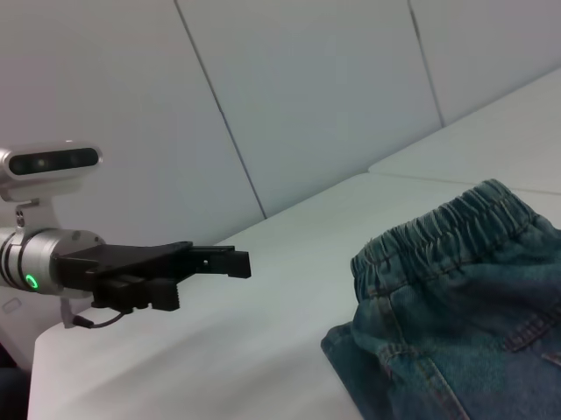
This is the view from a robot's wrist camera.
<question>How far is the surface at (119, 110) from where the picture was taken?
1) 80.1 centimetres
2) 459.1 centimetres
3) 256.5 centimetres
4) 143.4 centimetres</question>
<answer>1) 80.1 centimetres</answer>
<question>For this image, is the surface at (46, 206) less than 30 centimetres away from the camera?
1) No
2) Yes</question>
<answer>1) No</answer>
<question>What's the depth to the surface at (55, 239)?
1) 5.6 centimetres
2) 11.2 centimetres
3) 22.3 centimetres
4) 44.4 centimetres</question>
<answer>4) 44.4 centimetres</answer>
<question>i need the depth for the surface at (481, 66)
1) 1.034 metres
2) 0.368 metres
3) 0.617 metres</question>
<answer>1) 1.034 metres</answer>
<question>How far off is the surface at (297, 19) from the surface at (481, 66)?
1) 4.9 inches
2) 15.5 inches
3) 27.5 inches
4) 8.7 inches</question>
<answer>2) 15.5 inches</answer>
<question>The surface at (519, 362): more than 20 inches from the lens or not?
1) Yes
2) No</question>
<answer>2) No</answer>
